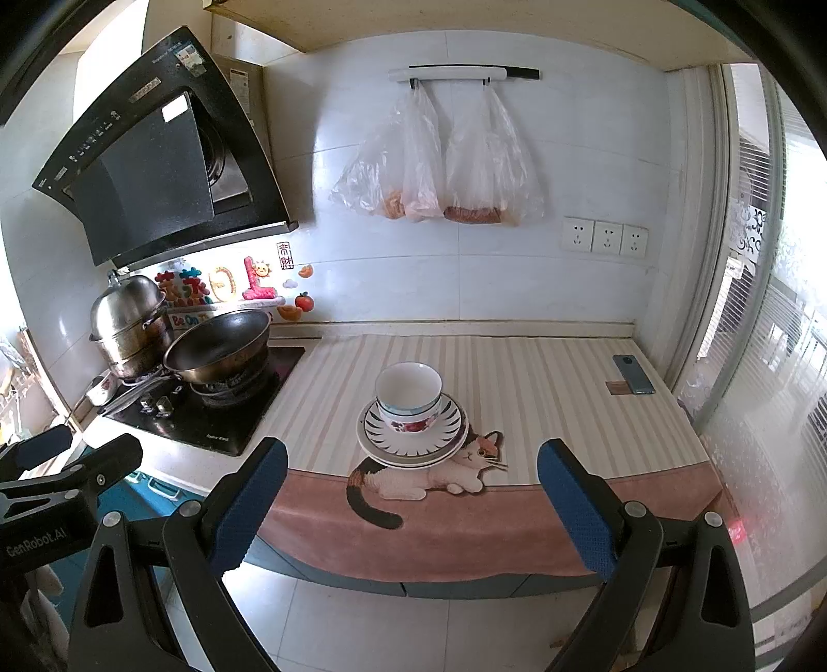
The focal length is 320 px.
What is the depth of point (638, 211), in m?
0.601
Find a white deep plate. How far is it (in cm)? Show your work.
Position in the image: (392, 448)
Edge pixels: (358, 437), (467, 427)
Size in pixels = √((467 - 358)² + (437 - 427)²) = 109 px
Actual size ≈ 18.6 cm
Depth = focal length · actual size / size in pixels = 320 · 18.6 / 109 = 54.6 cm
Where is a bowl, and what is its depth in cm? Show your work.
Position in the image: (409, 388)
Edge pixels: (375, 386), (441, 391)
Size in pixels = √((441 - 375)² + (391 - 386)²) = 66 px
Actual size ≈ 10.7 cm
Depth = focal length · actual size / size in pixels = 320 · 10.7 / 66 = 51.9 cm
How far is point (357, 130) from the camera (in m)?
0.580
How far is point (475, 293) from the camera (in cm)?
78.6
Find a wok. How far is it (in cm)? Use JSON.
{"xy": [216, 348], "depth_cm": 72.5}
